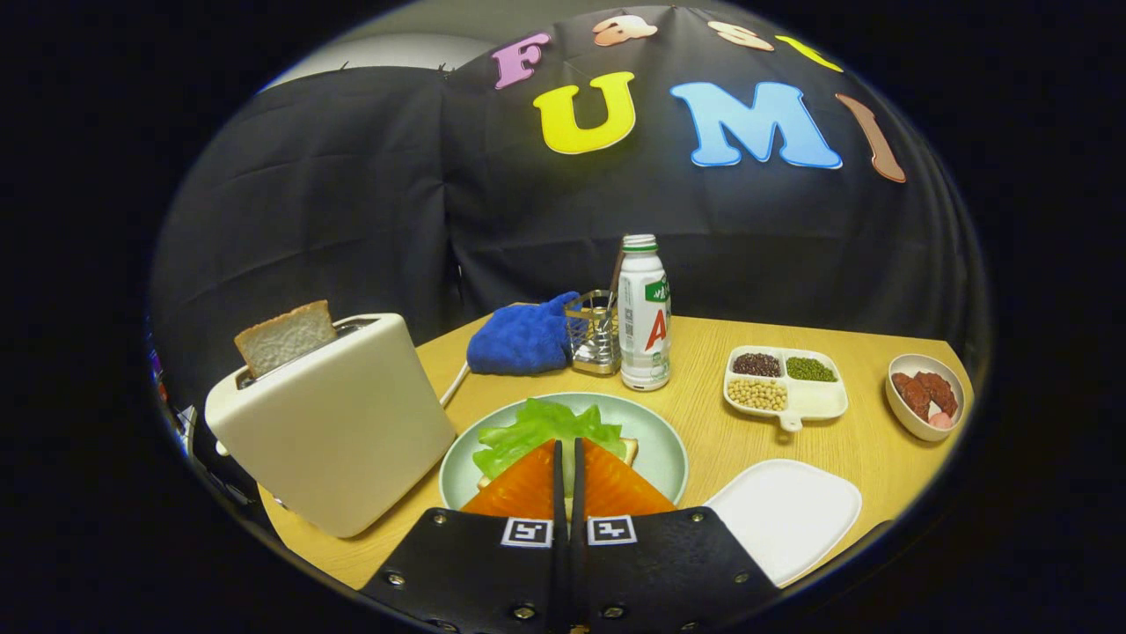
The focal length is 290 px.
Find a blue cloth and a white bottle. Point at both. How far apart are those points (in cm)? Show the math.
Blue cloth: pixel (517, 346), depth ≈ 42.1 cm
White bottle: pixel (643, 283), depth ≈ 29.1 cm
Difference across the image ≈ 17.6 cm
Depth difference = 42.1 - 29.1 = 13.0 cm
Distance = √(difference across the image² + depth difference²) = √(17.6² + 13.0²) = 21.9 cm
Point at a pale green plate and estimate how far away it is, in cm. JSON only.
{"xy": [662, 456], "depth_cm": 21.1}
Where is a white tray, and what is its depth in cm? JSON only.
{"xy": [811, 390], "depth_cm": 24.0}
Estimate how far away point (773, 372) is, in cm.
29.5
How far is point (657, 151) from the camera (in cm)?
52.3
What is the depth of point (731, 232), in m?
0.519
